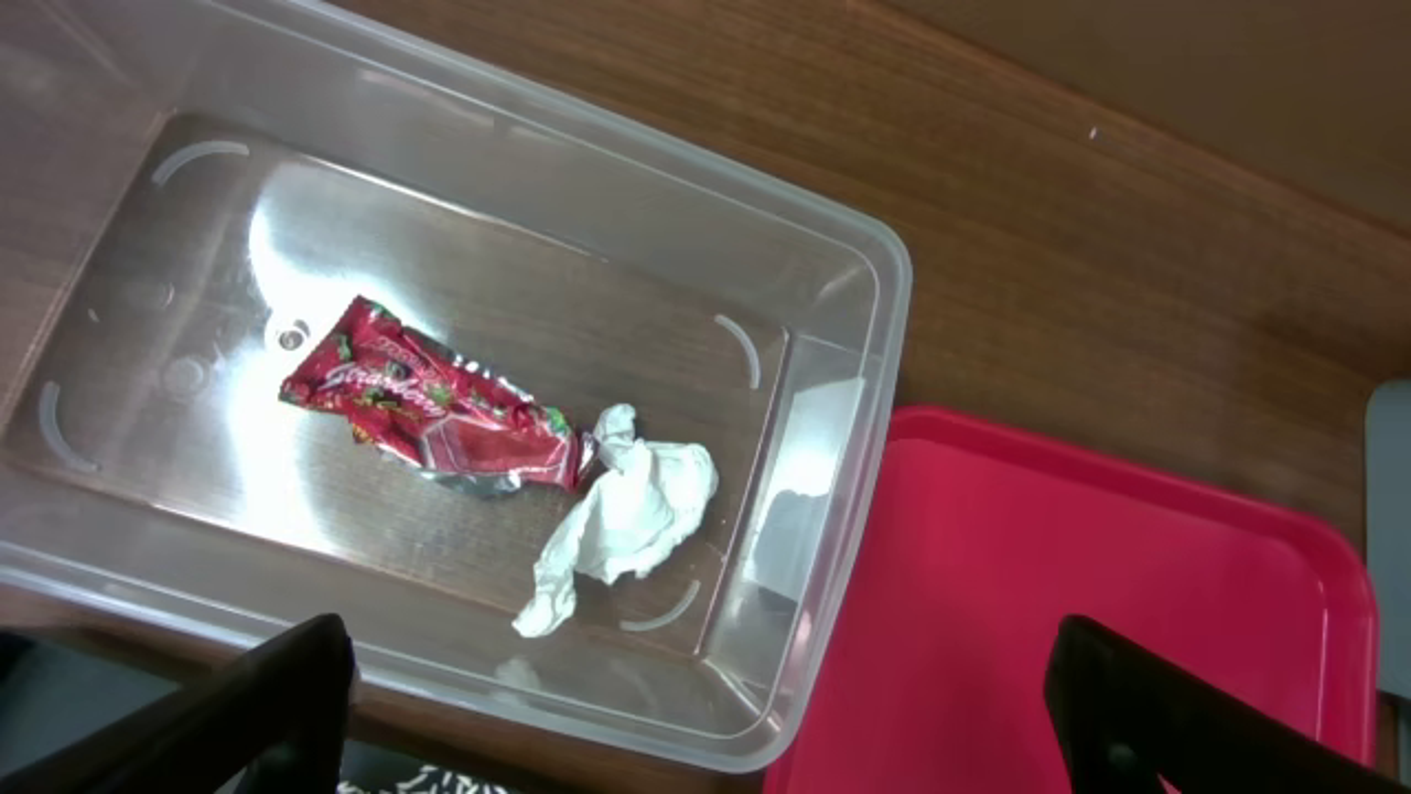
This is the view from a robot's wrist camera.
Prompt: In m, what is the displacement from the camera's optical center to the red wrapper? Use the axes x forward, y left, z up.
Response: (0.285, 0.110, -0.006)

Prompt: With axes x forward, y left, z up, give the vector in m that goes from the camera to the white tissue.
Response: (0.279, 0.033, -0.045)

